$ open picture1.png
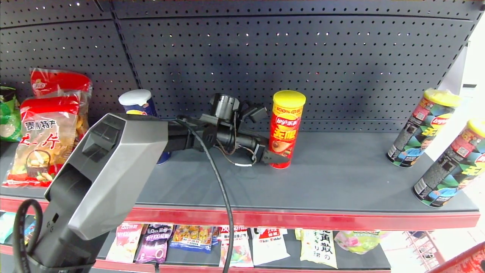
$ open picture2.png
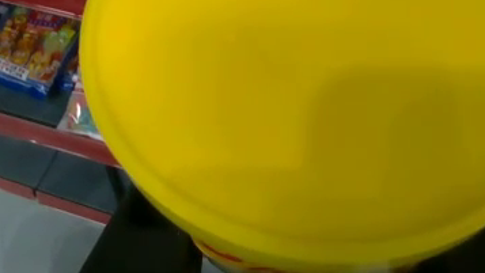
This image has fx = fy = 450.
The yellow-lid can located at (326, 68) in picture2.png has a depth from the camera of 0.069 meters.
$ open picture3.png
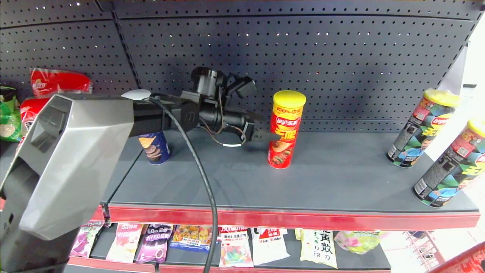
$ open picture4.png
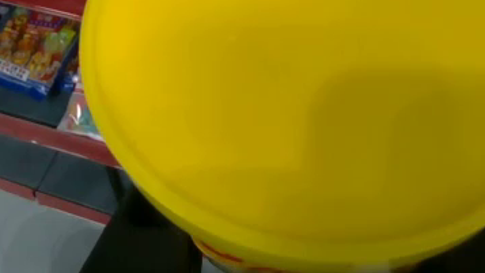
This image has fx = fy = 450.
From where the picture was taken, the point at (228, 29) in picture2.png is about 0.072 meters away.
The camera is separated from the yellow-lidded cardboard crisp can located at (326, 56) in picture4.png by 0.073 meters.
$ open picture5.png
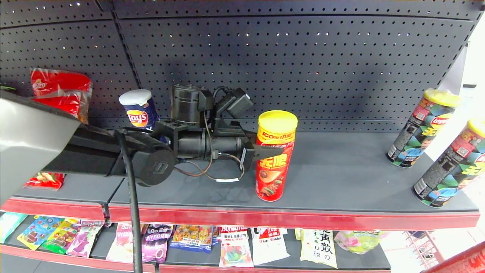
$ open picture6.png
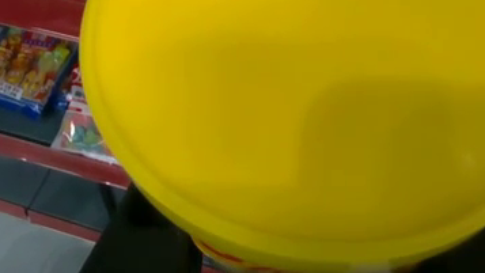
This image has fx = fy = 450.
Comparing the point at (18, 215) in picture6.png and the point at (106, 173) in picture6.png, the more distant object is the point at (18, 215) in picture6.png.
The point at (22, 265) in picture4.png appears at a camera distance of 1.183 meters.
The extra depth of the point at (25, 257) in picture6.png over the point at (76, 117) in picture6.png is 0.432 meters.
